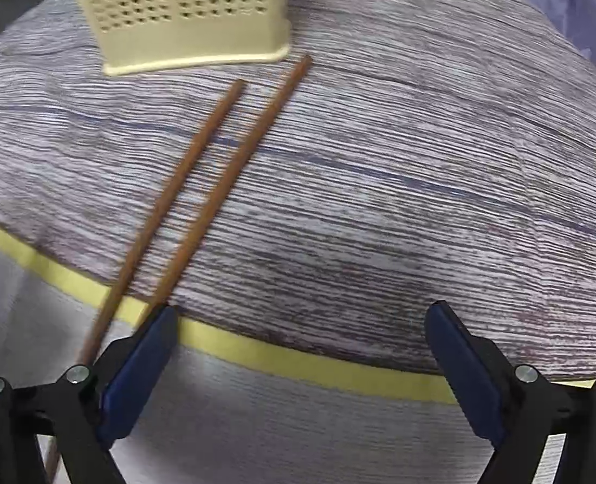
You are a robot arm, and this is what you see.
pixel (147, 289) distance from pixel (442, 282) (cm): 12.0
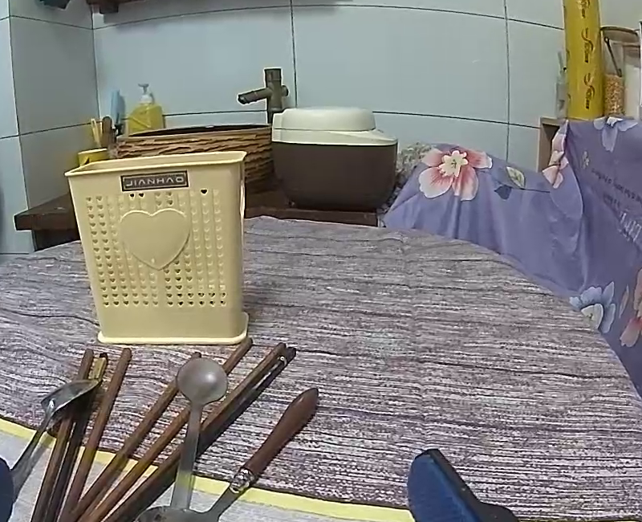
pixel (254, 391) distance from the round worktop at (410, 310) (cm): 20.6
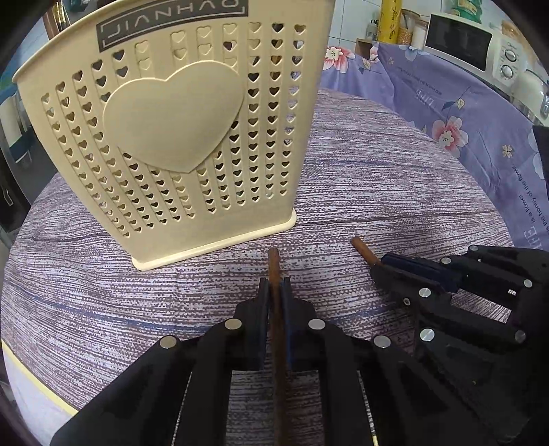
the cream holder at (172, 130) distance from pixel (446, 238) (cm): 23.2
